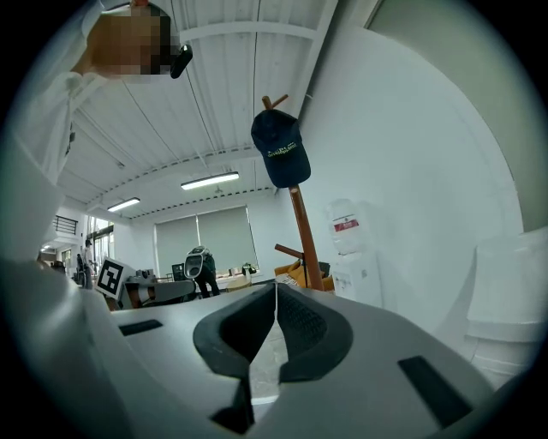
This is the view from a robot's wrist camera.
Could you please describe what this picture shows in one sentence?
A wide, fisheye view from a gripper with dark jaws shows a bright white room where a dark cap hangs on a wooden stand, with a person partly visible at the upper left and furniture in the background.
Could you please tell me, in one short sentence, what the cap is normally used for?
It is normally worn on the head, often to shade the eyes from the sun.
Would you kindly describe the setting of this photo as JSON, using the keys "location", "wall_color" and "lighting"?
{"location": "indoors", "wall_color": "white", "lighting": "ceiling lights"}
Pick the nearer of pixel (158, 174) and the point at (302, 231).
the point at (302, 231)
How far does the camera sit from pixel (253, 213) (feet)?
approx. 13.3 feet
